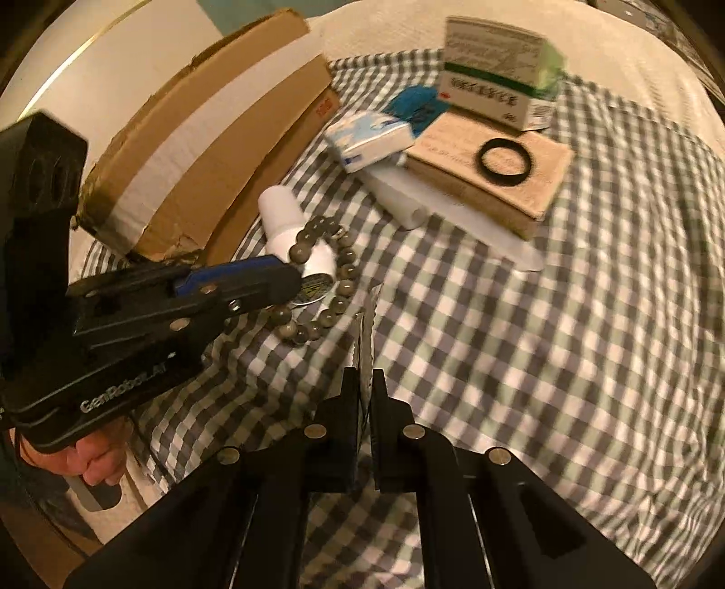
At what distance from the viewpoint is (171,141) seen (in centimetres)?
16.3

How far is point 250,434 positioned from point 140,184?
20.8 cm

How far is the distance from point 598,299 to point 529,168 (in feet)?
0.293

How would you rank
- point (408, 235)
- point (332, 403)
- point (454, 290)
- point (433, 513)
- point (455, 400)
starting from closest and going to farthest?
point (433, 513) → point (332, 403) → point (455, 400) → point (454, 290) → point (408, 235)

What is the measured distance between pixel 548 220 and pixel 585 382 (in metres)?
0.108

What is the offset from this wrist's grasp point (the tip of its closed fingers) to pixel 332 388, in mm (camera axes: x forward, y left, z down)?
(38, 19, 16)

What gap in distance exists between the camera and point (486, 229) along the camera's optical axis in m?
0.163

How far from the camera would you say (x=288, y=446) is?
0.070 m

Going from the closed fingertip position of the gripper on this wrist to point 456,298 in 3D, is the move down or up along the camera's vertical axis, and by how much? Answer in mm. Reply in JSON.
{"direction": "up", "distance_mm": 39}

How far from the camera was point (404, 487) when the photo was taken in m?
0.066

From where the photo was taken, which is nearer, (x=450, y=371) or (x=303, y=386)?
(x=450, y=371)

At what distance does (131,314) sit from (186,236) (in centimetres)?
14.9

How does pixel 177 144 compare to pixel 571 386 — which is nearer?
pixel 571 386

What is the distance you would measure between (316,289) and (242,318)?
0.071 metres

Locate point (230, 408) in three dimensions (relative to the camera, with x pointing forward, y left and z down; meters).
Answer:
(0.177, 0.095, 0.077)

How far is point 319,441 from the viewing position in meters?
0.073

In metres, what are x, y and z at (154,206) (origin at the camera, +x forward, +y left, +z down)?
(0.174, 0.170, -0.079)

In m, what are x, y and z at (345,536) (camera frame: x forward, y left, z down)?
(0.124, 0.009, 0.139)

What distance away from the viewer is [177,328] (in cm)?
10.2

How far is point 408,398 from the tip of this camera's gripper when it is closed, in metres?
0.035

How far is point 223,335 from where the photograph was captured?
7.98 inches

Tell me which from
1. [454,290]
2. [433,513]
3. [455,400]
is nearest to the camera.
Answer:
[433,513]

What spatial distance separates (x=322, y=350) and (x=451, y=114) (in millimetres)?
190

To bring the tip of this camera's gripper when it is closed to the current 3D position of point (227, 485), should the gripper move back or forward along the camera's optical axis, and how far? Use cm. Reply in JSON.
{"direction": "back", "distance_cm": 7.6}

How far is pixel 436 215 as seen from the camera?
17.7cm

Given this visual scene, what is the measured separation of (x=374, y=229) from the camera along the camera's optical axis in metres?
0.198

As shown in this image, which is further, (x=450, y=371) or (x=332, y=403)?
(x=450, y=371)
